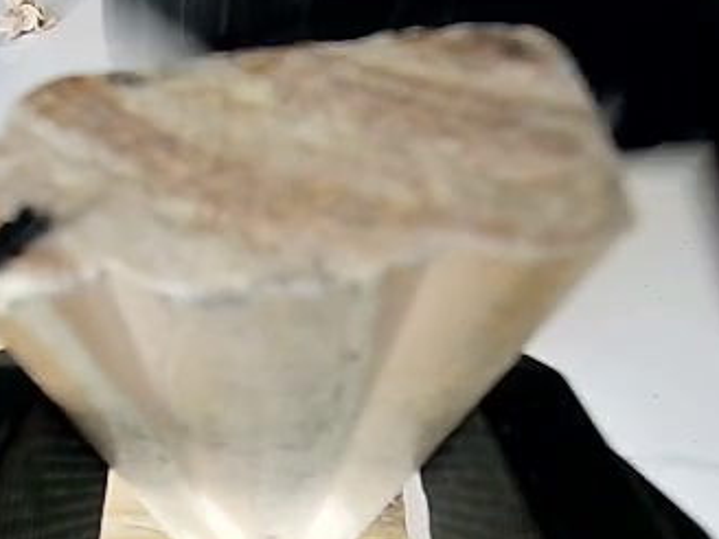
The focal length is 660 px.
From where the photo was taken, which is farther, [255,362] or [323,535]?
[323,535]

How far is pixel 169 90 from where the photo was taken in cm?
5.9

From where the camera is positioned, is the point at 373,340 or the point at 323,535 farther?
the point at 323,535

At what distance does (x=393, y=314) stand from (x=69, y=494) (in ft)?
0.140

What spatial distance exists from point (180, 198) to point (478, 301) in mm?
27

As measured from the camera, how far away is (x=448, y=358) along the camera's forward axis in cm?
6.2

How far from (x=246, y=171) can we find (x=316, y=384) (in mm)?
20

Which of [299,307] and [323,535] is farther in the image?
[323,535]

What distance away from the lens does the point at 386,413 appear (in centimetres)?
6.6

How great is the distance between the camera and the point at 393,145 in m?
0.057

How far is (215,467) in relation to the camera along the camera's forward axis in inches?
2.81

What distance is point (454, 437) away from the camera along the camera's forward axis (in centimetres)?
7.6

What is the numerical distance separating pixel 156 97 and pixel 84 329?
0.072ft

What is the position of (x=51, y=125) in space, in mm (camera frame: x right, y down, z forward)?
(-28, -13, 57)

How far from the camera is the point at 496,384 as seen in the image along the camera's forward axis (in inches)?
2.81

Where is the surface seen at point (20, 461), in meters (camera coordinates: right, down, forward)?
(-0.033, 0.019, 0.060)

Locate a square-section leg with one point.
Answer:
(294, 272)

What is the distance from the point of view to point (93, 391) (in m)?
0.062
